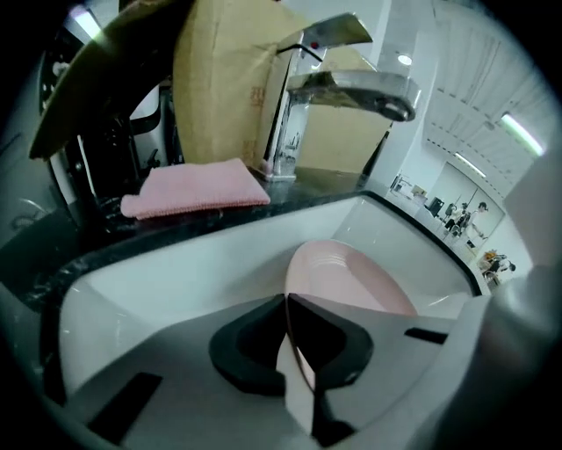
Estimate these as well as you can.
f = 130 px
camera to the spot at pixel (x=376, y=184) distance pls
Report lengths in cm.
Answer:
37.6 cm.
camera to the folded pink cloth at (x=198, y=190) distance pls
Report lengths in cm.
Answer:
9.1 cm.
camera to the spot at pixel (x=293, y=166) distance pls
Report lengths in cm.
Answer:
16.2 cm.
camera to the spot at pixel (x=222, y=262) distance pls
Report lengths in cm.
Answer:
11.0 cm.
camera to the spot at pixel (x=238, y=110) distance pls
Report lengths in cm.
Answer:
12.9 cm.
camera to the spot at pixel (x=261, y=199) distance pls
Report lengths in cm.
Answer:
10.4 cm.
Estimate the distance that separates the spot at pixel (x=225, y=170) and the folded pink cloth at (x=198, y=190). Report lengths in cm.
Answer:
Estimated: 5.0 cm.
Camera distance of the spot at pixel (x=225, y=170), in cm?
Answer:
Somewhere near 12.9 cm.
